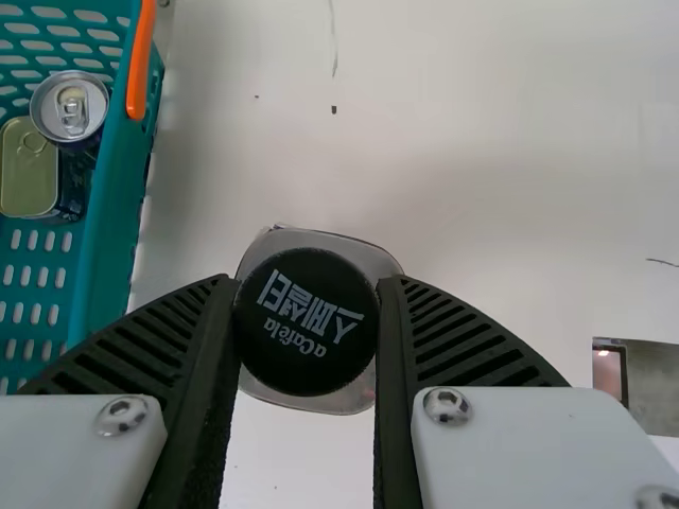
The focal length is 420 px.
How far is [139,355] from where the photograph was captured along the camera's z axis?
8.7 cm

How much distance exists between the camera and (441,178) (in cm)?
30.0

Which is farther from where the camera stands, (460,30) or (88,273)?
(460,30)

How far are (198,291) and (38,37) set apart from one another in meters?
0.370

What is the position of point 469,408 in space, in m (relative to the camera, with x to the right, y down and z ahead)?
(0.021, 0.026, 0.067)

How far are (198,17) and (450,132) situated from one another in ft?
0.705

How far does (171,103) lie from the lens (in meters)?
0.306

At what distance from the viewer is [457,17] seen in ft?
1.074

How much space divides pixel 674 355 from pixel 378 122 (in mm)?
262

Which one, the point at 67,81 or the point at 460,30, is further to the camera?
the point at 460,30

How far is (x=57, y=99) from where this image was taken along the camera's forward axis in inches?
11.41

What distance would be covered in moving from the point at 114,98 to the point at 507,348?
245mm

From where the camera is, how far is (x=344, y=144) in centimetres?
30.4

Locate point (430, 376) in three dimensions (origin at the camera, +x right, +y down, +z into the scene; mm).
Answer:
(18, 26, 84)

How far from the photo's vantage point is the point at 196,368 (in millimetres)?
86

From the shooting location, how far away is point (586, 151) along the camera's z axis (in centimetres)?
30.8

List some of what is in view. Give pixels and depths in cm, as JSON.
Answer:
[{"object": "coffee bottle", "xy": [306, 321], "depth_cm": 10.8}]

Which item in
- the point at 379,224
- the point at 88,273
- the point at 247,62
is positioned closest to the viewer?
the point at 88,273
